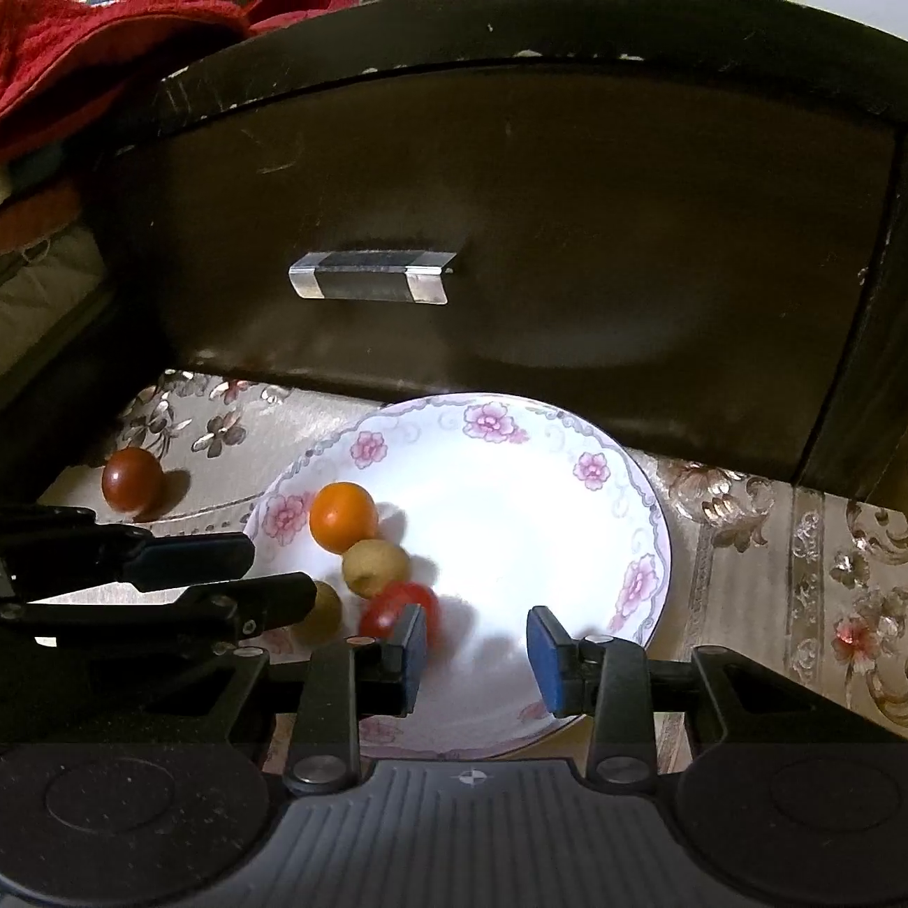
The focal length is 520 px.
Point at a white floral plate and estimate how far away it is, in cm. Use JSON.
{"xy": [513, 506], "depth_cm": 24.0}
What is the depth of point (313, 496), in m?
0.243
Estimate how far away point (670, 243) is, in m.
0.178
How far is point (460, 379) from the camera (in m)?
0.275
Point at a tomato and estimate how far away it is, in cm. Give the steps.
Pixel: (341, 515)
Opposite edges: (311, 531), (373, 500)
Size in the image = √((373 − 311)² + (531 − 500)²) = 69 px
True size ≈ 3.1 cm
Depth = focal length × true size / size in the image = 520 × 3.1 / 69 = 23.4 cm
